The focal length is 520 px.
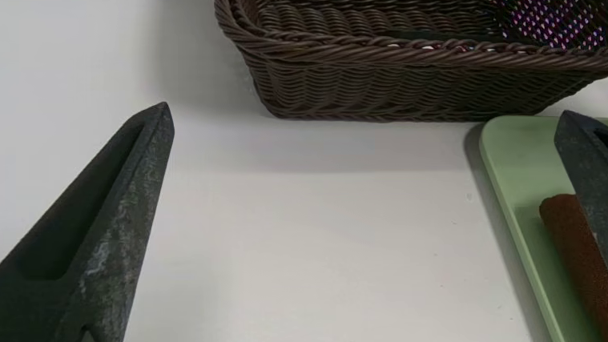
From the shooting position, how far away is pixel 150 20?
0.445 metres

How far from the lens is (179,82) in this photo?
0.402 m

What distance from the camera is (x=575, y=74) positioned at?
333 mm

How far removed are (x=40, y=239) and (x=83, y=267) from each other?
0.033ft

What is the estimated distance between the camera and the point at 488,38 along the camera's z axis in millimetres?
463

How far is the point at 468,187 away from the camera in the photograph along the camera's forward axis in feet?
1.209

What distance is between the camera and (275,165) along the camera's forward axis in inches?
14.21

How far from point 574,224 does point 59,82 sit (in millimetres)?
370

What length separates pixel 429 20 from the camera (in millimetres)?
474

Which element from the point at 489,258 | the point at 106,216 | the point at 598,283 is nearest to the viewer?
the point at 106,216

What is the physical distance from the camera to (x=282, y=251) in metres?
0.321

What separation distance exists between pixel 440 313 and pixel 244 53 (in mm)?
194

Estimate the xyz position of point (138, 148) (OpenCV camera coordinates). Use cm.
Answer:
(-3.2, -0.4, 10.0)

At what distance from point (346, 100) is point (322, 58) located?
7.7cm

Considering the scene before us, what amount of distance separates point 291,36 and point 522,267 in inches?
8.16

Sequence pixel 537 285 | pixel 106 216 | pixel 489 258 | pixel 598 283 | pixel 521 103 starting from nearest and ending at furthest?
pixel 106 216
pixel 598 283
pixel 537 285
pixel 489 258
pixel 521 103

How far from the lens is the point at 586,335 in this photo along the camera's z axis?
0.302m

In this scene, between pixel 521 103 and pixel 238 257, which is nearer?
pixel 238 257

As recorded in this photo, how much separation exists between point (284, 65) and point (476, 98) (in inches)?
6.02

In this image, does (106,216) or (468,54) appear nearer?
(106,216)

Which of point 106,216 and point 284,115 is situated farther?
point 284,115

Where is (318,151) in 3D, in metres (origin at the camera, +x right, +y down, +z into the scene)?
(0.011, -0.014, 0.374)

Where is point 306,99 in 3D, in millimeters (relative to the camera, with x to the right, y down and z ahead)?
(2, -50, 362)
